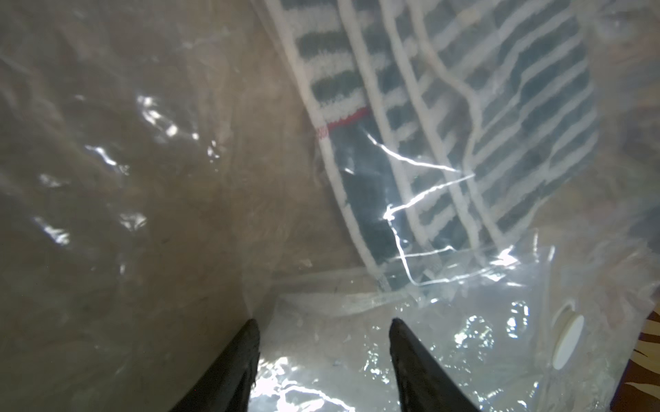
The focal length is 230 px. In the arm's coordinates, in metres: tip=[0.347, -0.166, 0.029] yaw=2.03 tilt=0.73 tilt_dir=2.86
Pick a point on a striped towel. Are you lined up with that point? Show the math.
Striped towel: at (448, 90)
Going straight down, the gripper lands at: (307, 315)
Error right in the picture: about 0.047 m
Error up in the picture: about 0.096 m
Picture right, in the arm's axes = (cos(yaw), sin(yaw)) = (cos(2.03), sin(2.03)) = (-0.443, 0.896)
Picture up, in the arm's axes = (-sin(yaw), cos(yaw)) = (-0.896, -0.443)
Move = error right * picture right + error up * picture up = 0.047 * (-0.443, 0.896) + 0.096 * (-0.896, -0.443) = (-0.107, 0.000) m
Goal = tip + move = (0.347, -0.166) + (-0.107, 0.000) = (0.240, -0.166) m
Distance to move = sqrt((-0.107)^2 + 0.000^2) = 0.107 m
Lined up (within 0.02 m)? 0.107 >= 0.02, so no
